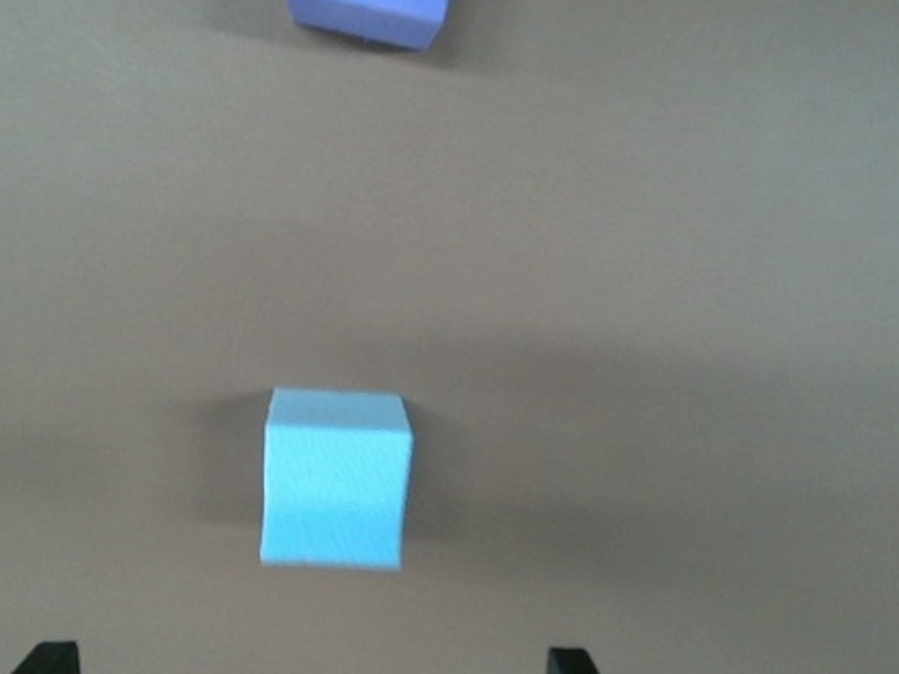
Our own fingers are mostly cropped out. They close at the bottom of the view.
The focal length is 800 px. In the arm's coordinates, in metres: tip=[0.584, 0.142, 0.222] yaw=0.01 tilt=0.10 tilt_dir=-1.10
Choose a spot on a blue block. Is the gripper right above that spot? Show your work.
Blue block: at (338, 476)
Where the gripper would land: (324, 443)
Gap right in the image ≈ 0.006 m
Gap up in the image ≈ -0.014 m
Image right, in the arm's axes = (cos(yaw), sin(yaw)) = (cos(0.01), sin(0.01)) = (1.000, 0.010)
Image up, in the arm's axes = (-sin(yaw), cos(yaw)) = (-0.010, 1.000)
Move = gap right · image right + gap up · image up = 0.006 · (1.000, 0.010) + (-0.014) · (-0.010, 1.000) = (0.006, -0.014) m
Target = tip + move = (0.584, 0.142) + (0.006, -0.014) = (0.590, 0.128) m
Length of the move = √(0.006² + (-0.014)²) = 0.015 m
Lined up (within 0.02 m)? 0.015 < 0.02, so yes
